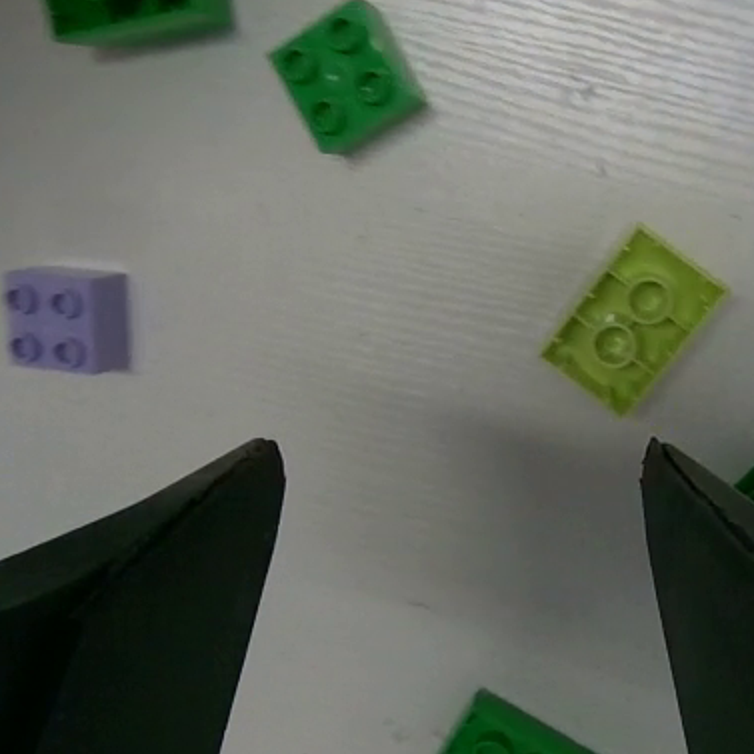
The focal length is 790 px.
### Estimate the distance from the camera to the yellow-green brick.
22.0 centimeters

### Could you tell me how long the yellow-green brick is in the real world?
4.5 centimeters

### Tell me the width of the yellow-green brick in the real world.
3.1 centimeters

